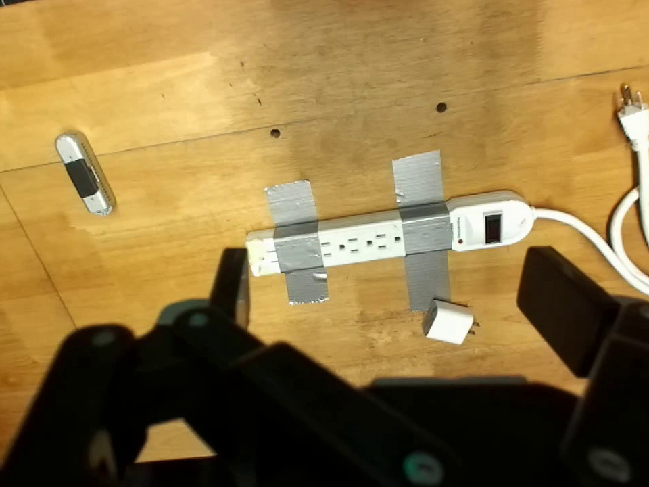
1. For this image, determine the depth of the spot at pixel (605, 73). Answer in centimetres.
Approximately 46.1 centimetres.
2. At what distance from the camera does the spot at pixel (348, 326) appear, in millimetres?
593 millimetres from the camera.
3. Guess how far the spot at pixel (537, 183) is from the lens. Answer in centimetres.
That's 51.2 centimetres.
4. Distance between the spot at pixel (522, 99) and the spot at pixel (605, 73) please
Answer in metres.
roughly 0.073 metres
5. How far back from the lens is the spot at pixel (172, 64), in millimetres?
Looks like 474 millimetres.
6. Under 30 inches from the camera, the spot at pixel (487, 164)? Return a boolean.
true
